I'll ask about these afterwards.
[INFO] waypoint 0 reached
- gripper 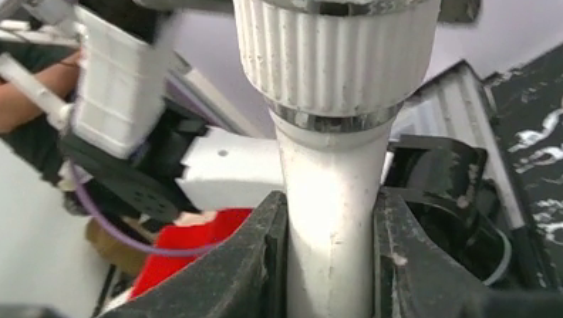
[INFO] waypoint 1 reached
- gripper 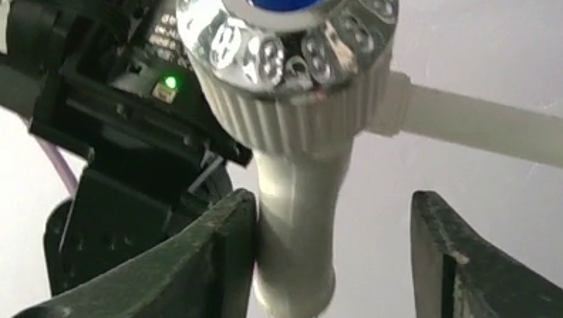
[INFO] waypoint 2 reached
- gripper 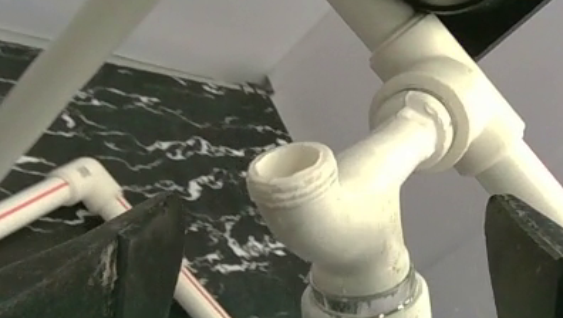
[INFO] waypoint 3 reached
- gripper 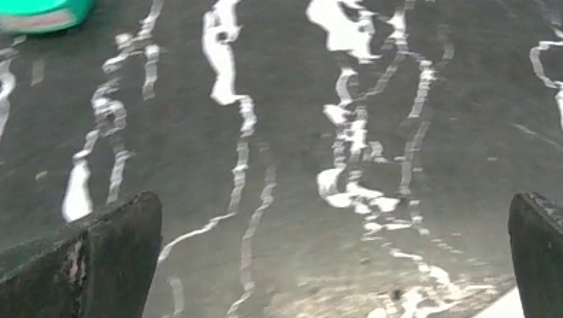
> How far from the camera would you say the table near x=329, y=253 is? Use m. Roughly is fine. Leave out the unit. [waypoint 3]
0.23
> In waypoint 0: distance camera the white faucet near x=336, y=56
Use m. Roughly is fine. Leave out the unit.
0.10
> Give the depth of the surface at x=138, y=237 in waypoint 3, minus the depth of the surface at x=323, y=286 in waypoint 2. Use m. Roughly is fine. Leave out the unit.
-0.02
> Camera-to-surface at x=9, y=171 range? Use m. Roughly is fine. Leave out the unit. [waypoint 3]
0.26
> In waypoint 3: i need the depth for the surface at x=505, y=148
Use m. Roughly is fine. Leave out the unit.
0.24
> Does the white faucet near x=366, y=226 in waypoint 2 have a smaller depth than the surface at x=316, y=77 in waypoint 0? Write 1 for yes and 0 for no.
0
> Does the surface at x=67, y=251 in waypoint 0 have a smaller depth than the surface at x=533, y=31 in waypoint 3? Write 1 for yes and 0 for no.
0
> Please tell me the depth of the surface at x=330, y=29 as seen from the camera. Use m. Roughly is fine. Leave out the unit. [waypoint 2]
0.92
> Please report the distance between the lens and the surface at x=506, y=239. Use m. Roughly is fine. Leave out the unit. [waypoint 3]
0.23
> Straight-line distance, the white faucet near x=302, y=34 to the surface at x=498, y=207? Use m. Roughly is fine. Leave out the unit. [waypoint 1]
0.56
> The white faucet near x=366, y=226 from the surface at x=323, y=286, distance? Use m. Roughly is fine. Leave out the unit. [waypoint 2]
0.02
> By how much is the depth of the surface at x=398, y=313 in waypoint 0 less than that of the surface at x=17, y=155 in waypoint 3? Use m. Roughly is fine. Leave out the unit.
0.18
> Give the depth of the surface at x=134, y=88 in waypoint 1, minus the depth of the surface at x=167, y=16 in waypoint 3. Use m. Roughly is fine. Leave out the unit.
-0.05
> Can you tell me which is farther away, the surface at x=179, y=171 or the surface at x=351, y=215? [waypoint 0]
surface at x=179, y=171
